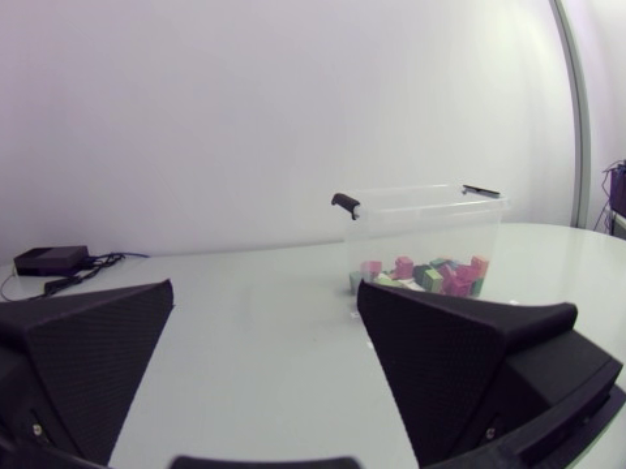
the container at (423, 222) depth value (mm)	381
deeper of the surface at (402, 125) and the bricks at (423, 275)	surface at (402, 125)
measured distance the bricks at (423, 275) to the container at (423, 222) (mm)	94
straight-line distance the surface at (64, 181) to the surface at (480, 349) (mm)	977
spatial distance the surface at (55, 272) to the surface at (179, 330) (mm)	499
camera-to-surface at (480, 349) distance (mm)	50
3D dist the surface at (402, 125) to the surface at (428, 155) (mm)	125
